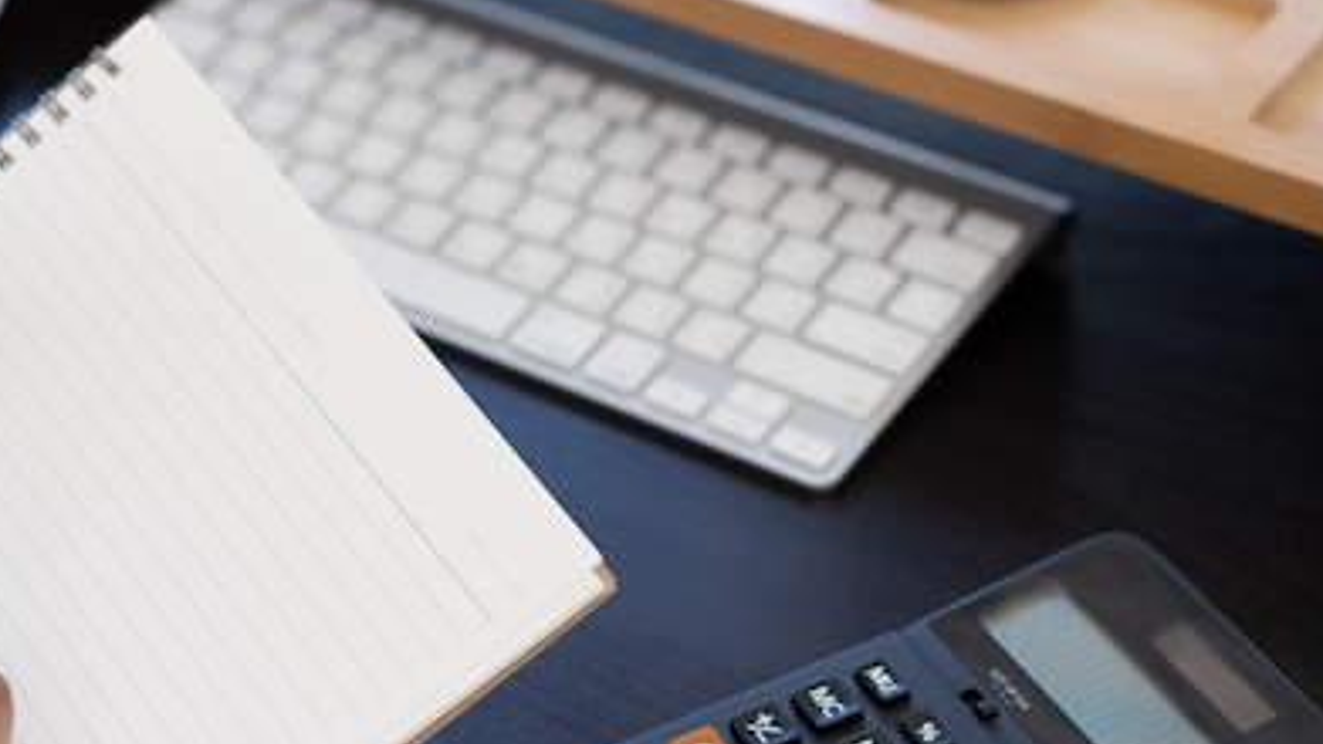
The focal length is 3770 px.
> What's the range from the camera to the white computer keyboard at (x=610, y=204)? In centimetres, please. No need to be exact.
approximately 98 centimetres
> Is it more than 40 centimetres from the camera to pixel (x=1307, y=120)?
yes
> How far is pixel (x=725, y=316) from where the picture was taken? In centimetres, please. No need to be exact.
approximately 94 centimetres
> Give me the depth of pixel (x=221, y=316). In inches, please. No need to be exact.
approximately 33 inches
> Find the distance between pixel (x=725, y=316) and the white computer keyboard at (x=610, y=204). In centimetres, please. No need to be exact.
approximately 5 centimetres
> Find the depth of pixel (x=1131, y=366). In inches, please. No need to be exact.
approximately 37 inches
